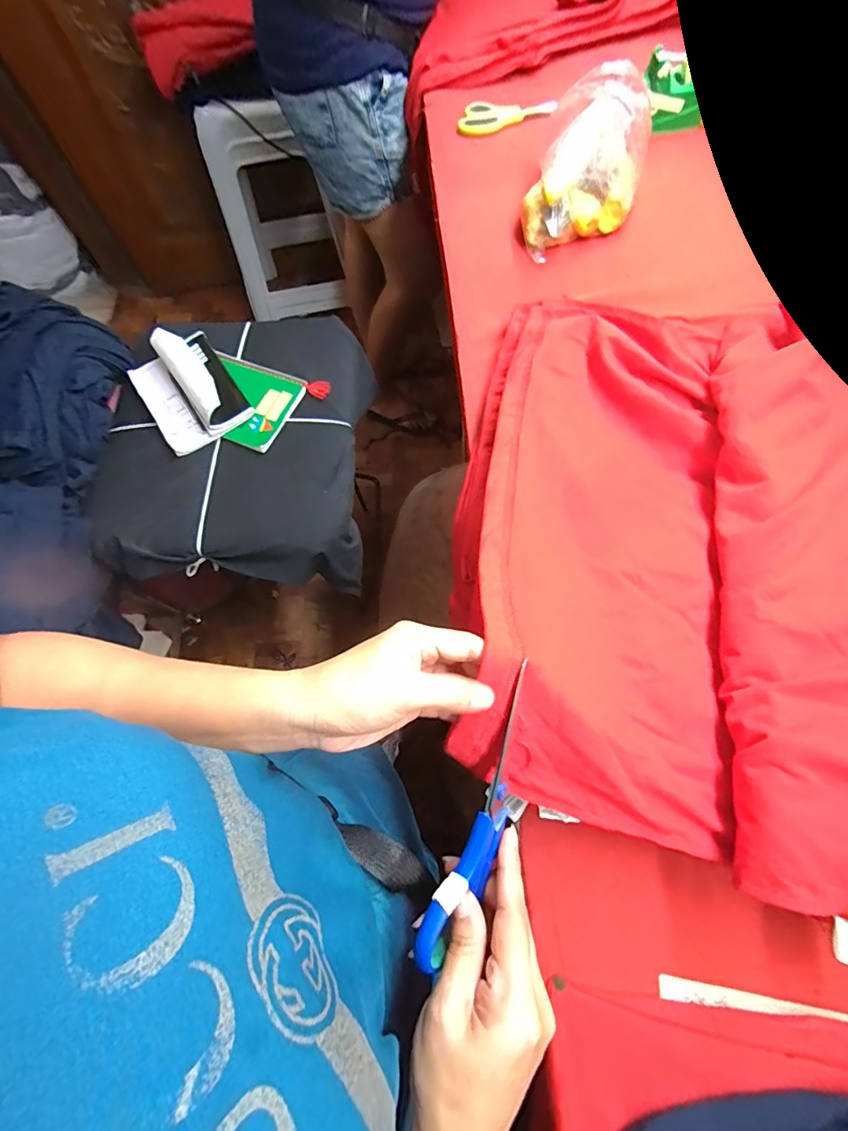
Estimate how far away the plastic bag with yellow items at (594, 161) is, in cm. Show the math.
Endpoints: (619, 60), (542, 263)
Real span ≈ 27.0 cm
Span in pixels = √((619 - 542)² + (263 - 60)²) = 217 px
Focal length ≈ 440 px
Distance from the camera = focal length · real span / span in pixels = 440 · 27.0 / 217 = 54.7 cm
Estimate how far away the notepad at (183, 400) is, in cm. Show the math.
Endpoints: (151, 333), (220, 437)
Real span ≈ 20.0 cm
Span in pixels = √((220 - 151)² + (437 - 333)²) = 125 px
Distance from the camera = focal length · real span / span in pixels = 440 · 20.0 / 125 = 70.4 cm
